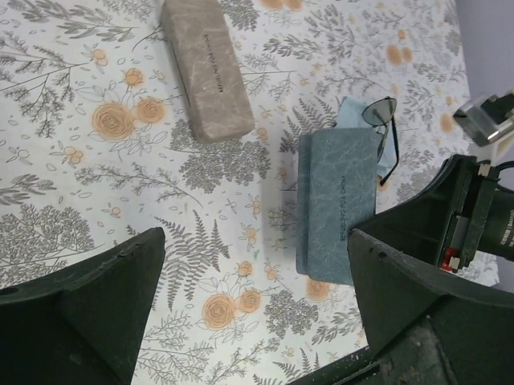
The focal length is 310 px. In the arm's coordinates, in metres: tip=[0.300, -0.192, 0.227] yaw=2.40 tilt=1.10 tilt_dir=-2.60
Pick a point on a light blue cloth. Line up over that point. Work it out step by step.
Light blue cloth: at (350, 111)
Going straight down, the gripper lands at: (157, 239)
Error right in the picture ≈ 0.284 m
Error up in the picture ≈ 0.204 m
Picture right, in the arm's axes = (cos(yaw), sin(yaw)) = (cos(2.40), sin(2.40)) = (-0.737, 0.675)
Picture up, in the arm's axes = (-sin(yaw), cos(yaw)) = (-0.675, -0.737)
Move = error right * picture right + error up * picture up = 0.284 * (-0.737, 0.675) + 0.204 * (-0.675, -0.737) = (-0.347, 0.041) m
Goal = tip + move = (0.300, -0.192) + (-0.347, 0.041) = (-0.047, -0.151) m
Distance to move = sqrt((-0.347)^2 + 0.041^2) = 0.349 m
Lined up already (within 0.02 m)? 0.349 >= 0.02, so no
